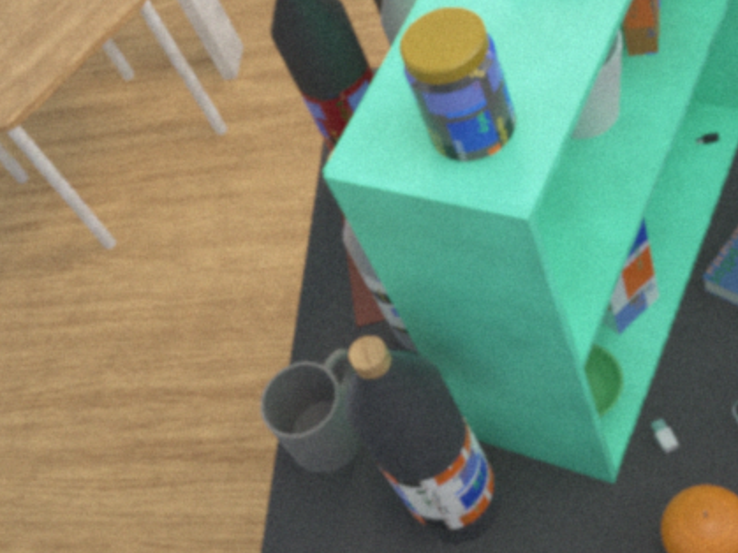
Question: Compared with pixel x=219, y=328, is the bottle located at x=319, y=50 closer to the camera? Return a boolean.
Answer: true

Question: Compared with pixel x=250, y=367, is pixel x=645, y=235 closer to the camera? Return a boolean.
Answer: true

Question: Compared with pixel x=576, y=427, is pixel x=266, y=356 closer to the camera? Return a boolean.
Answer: false

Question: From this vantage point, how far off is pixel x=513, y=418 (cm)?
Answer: 108.8 cm

